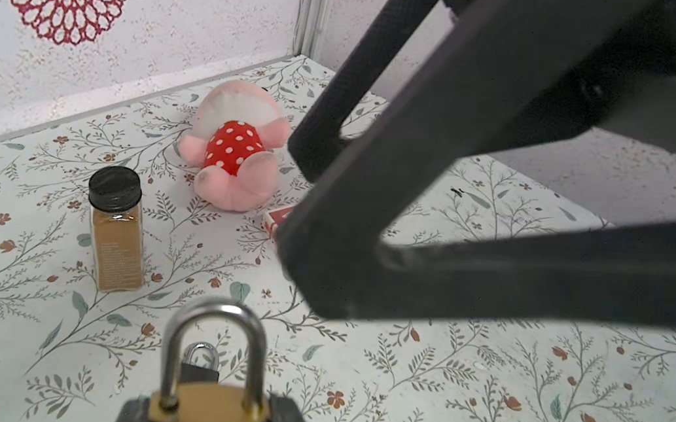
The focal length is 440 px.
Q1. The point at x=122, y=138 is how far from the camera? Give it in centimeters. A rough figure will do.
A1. 53cm.

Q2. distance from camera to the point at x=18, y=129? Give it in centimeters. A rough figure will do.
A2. 51cm.

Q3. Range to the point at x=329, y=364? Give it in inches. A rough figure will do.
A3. 15in.

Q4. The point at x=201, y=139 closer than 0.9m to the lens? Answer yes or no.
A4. Yes.

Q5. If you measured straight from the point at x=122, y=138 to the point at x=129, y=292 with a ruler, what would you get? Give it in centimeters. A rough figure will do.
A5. 24cm.

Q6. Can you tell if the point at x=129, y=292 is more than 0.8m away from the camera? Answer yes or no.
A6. No.

